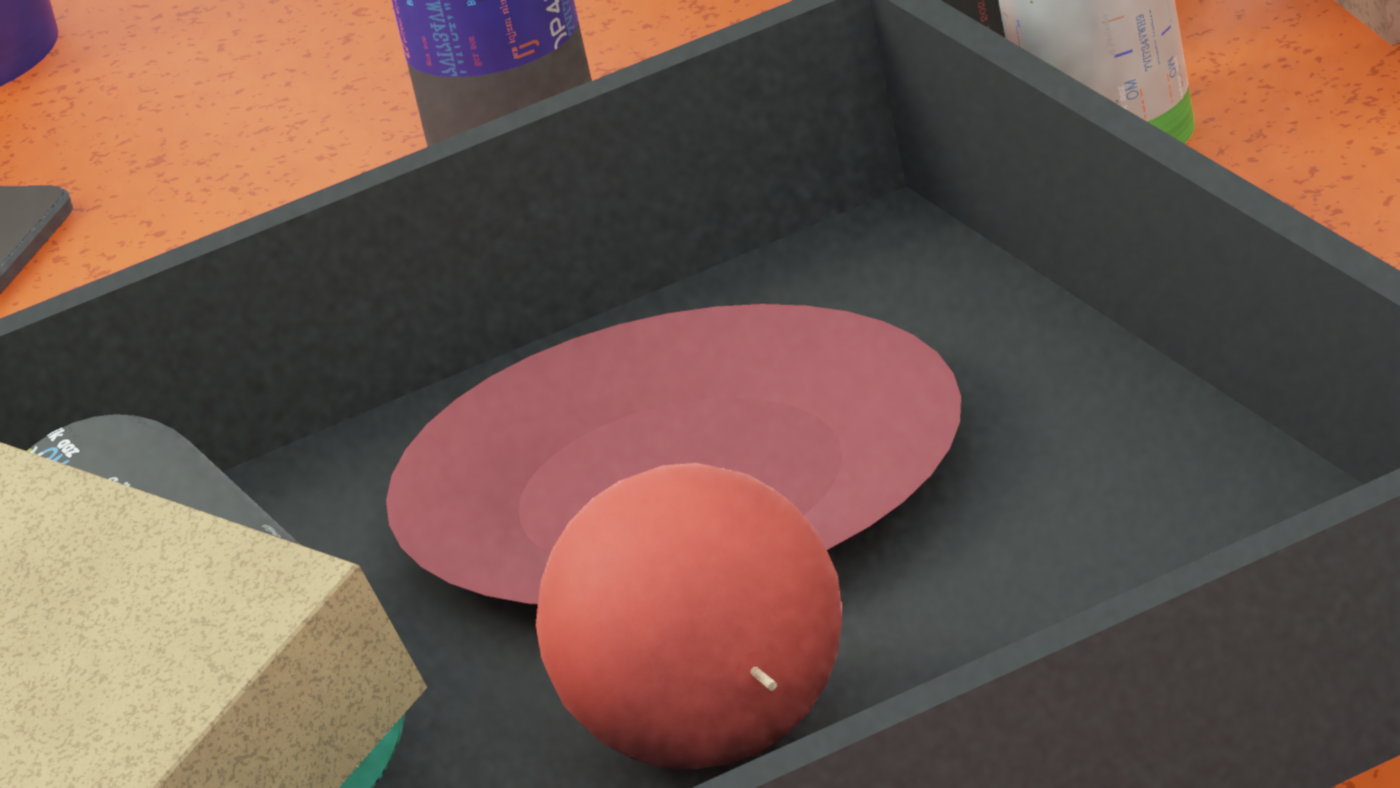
Find the real distance, not the image one, between the spot at pixel column 630, row 416 and the spot at pixel column 1278, row 0. Round it. Reply in plain English. Answer: The distance is about 1 foot.
Between the spot at pixel column 655, row 74 and the spot at pixel column 267, row 39, which is at greater depth? Reply in plain English. Answer: The spot at pixel column 267, row 39.
For the spot at pixel column 179, row 400 and the spot at pixel column 201, row 563, whose distance to the camera is larger? Reply in plain English. Answer: Looks like the spot at pixel column 179, row 400.
Could you estimate how far the plate at pixel column 673, row 401 is from the camera? Round it. Reply in plain English. Answer: It's 6 feet away.
Say how far the plate at pixel column 673, row 401 is from the spot at pixel column 201, row 563. Round it. Reply in plain English. Answer: Roughly 1 foot in a straight line.
Can you measure the spot at pixel column 267, row 39 to the spot at pixel column 179, row 400? Round it. Reply in plain English. Answer: 1 foot
